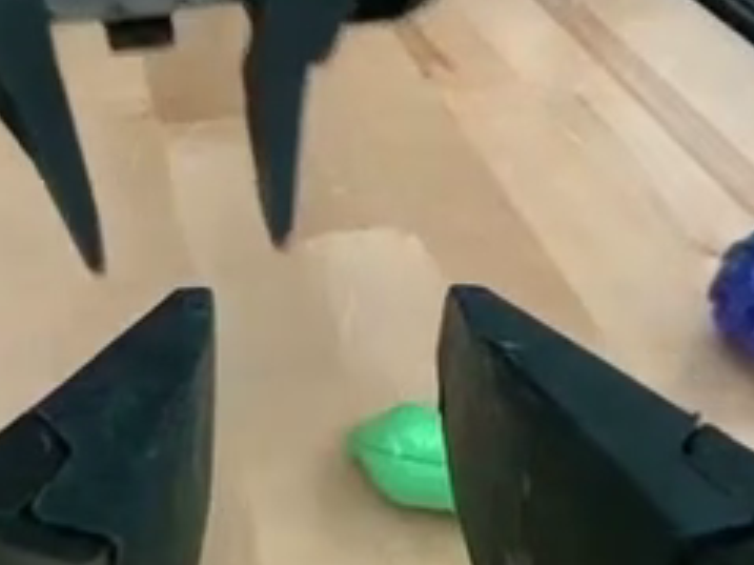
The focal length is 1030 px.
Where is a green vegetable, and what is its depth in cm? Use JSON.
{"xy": [399, 440], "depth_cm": 30.6}
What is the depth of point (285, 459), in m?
0.330
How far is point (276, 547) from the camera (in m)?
0.303
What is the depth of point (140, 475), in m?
0.065
